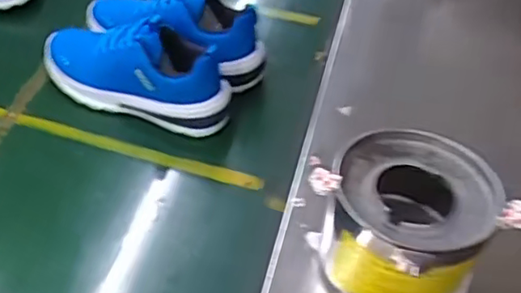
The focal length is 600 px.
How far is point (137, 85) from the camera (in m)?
0.720
